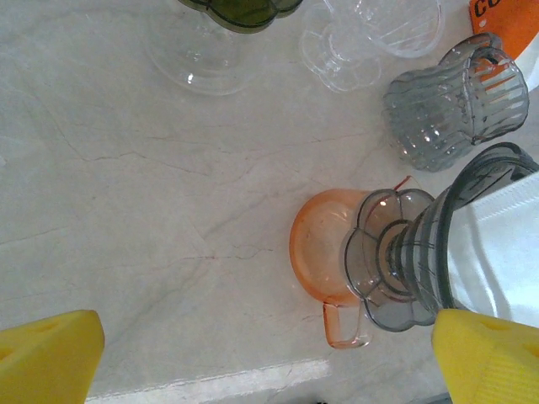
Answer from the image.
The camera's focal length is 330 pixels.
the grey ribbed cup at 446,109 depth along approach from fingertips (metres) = 0.221
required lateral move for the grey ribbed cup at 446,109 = right
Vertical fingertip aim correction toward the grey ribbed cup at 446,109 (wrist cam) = up
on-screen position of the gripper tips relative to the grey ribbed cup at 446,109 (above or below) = below
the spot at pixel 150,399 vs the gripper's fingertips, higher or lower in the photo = lower
